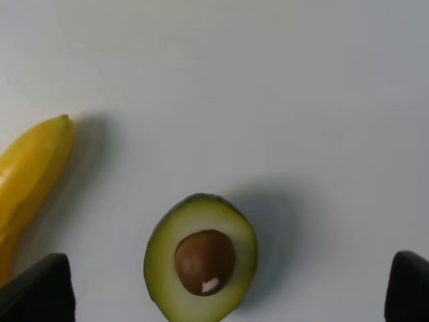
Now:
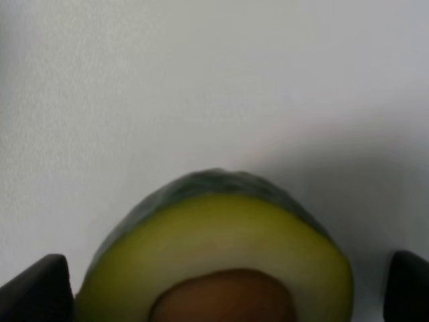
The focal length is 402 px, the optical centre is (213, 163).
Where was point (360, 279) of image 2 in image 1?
[272, 253]
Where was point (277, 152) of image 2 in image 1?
[229, 189]
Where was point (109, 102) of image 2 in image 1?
[151, 167]
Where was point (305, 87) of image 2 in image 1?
[239, 159]
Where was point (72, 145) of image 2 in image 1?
[131, 188]
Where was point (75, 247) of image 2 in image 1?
[128, 241]
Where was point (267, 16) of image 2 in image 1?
[221, 130]
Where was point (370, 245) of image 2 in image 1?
[275, 234]
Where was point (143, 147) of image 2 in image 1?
[166, 188]
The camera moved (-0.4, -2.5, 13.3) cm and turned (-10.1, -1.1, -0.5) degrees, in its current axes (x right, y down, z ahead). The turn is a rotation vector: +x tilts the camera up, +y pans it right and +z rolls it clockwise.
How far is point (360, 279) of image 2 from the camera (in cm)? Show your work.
In image 1: (272, 253)
Lens distortion: small
With the camera's turn undone = (272, 253) rotated by (10.1, 1.1, 0.5) degrees = (278, 181)
Disparity in y = 181 - 279 = -98 px
Pixels from centre = 181 - 163 = 18 px
Depth = (focal length · move down - pixels from centre · move ahead) / disparity = (402 · (-2.5) - 18 · 13.3) / (-98) = (-1005 - 239.4) / (-98) = -1244.4 / (-98) = 12.7 cm
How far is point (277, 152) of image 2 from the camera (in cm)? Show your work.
In image 1: (229, 189)
Lens distortion: small
With the camera's turn undone = (229, 189) rotated by (10.1, 1.1, 0.5) degrees = (237, 118)
Disparity in x = 237 - 277 = -40 px
Pixels from centre = 237 - 213 = 24 px
Depth = (focal length · move right - pixels from centre · move ahead) / disparity = (402 · (-0.4) - 24 · 13.3) / (-40) = (-160.8 - 319.2) / (-40) = -480 / (-40) = 12.0 cm
